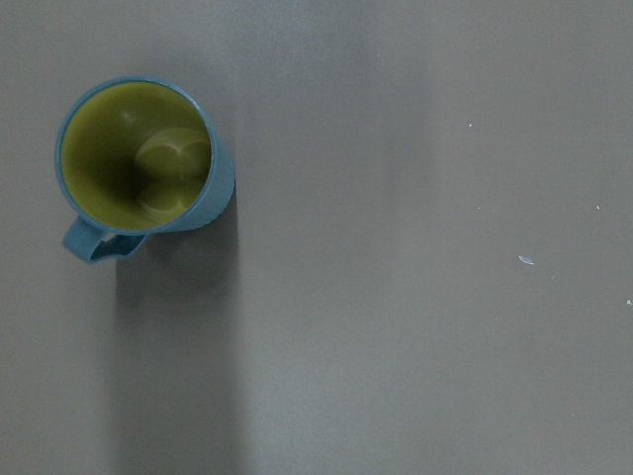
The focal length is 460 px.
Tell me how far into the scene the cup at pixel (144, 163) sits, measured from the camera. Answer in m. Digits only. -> 0.328
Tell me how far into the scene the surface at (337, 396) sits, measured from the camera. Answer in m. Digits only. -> 0.338
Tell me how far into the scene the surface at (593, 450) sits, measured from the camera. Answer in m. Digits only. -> 0.347
